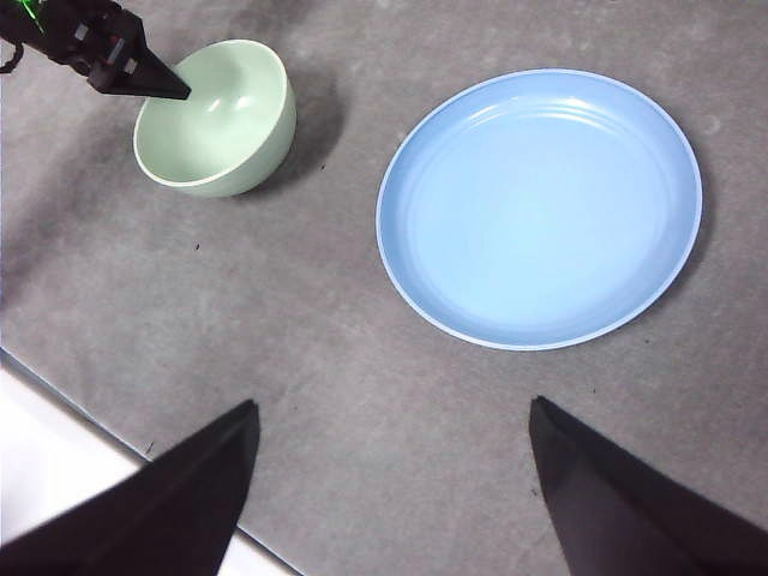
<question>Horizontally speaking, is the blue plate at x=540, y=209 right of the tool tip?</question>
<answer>Yes</answer>
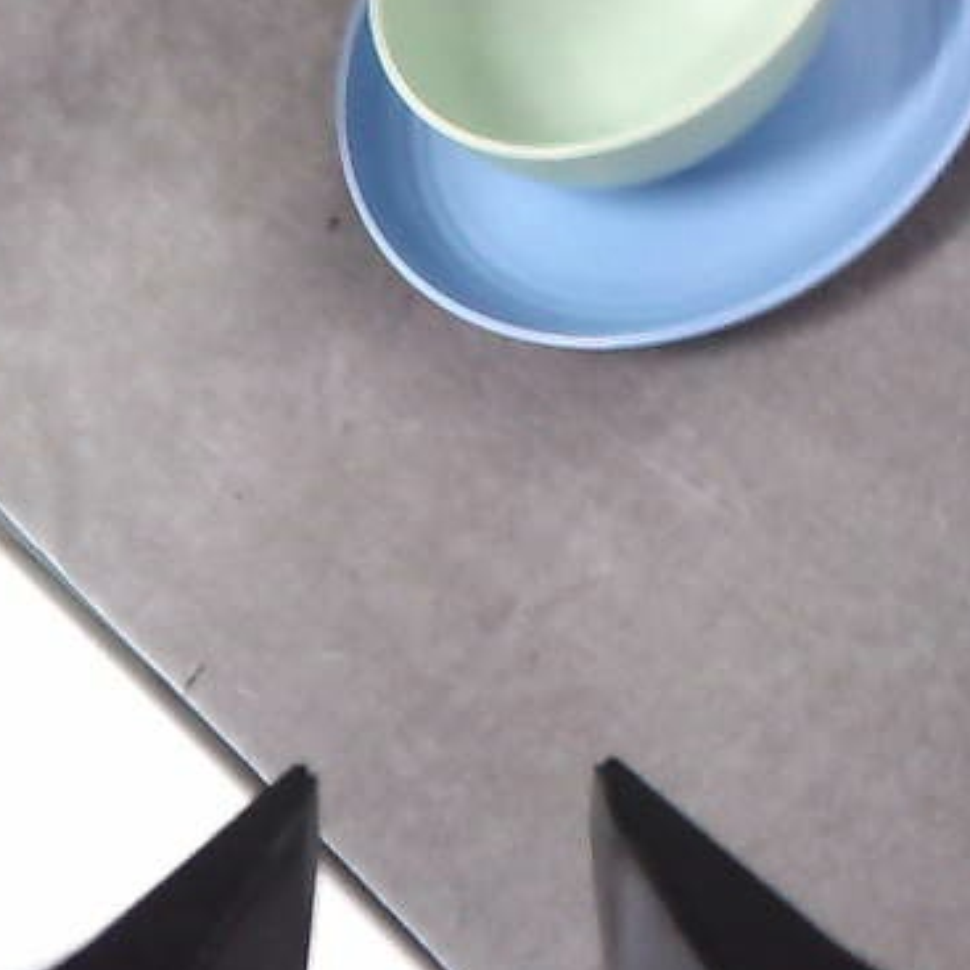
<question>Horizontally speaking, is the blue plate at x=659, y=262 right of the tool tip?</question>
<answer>Yes</answer>
